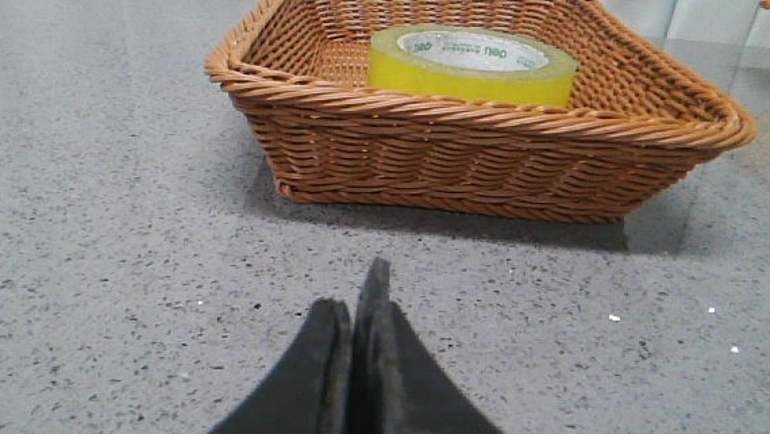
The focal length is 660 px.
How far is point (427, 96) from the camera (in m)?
0.270
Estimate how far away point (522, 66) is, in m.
0.380
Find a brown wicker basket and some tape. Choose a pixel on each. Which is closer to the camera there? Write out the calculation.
Brown wicker basket: at (341, 139), depth ≈ 28.3 cm
Tape: at (478, 50), depth ≈ 39.8 cm
Compare the depths: 28.3 < 39.8
Closer to the camera: brown wicker basket
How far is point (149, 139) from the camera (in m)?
0.372
